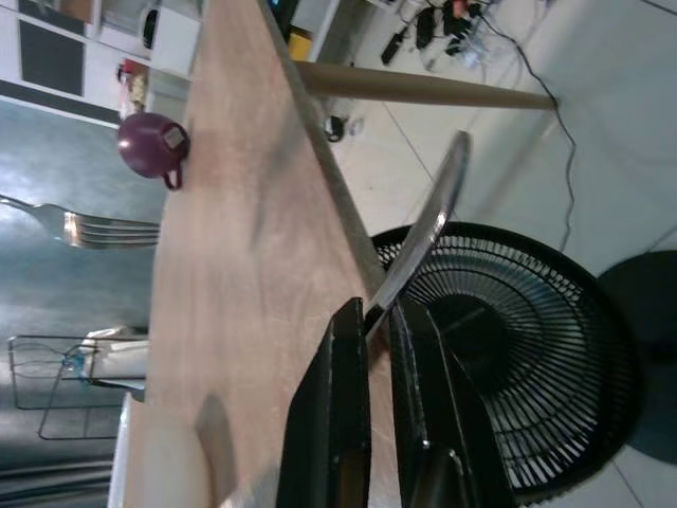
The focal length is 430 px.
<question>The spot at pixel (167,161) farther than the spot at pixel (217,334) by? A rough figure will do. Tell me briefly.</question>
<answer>Around 30 cm, I think.</answer>
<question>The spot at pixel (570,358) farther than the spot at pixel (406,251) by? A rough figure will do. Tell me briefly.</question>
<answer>Around 34 cm, I think.</answer>
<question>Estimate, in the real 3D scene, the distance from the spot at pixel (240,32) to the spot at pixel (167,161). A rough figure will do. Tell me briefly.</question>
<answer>About 27 cm, straight-line.</answer>
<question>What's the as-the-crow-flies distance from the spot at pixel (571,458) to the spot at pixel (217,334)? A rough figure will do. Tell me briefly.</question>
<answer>It comes to 32 cm.</answer>
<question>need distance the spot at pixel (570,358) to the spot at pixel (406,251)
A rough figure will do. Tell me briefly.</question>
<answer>Best guess: 41 cm.</answer>
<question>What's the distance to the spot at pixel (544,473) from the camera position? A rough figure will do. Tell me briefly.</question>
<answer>I'd estimate 36 cm.</answer>
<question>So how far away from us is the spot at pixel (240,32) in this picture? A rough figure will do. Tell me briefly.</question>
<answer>Its depth is about 39 cm.</answer>
